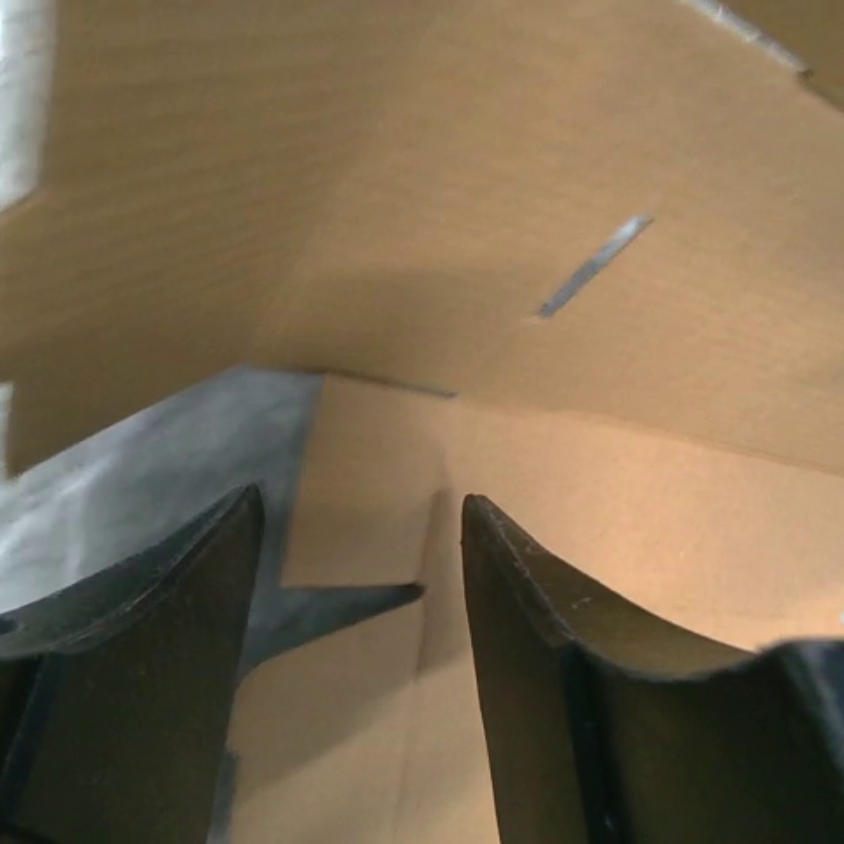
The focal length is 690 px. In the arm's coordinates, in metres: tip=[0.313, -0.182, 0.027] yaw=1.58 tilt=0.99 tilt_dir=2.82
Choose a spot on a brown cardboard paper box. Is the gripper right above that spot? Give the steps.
Brown cardboard paper box: pixel (336, 185)
Where the gripper would land: (333, 503)
Error right in the picture ≈ -0.022 m
Error up in the picture ≈ 0.053 m
Picture right, in the arm's axes = (cos(yaw), sin(yaw)) = (cos(1.58), sin(1.58)) = (-0.009, 1.000)
Picture up, in the arm's axes = (-sin(yaw), cos(yaw)) = (-1.000, -0.009)
Move = error right * picture right + error up * picture up = -0.022 * (-0.009, 1.000) + 0.053 * (-1.000, -0.009) = (-0.053, -0.022) m
Target = tip + move = (0.313, -0.182) + (-0.053, -0.022) = (0.260, -0.204) m
Distance to move = sqrt((-0.053)^2 + (-0.022)^2) = 0.057 m
Lined up (within 0.02 m)? 0.057 >= 0.02, so no
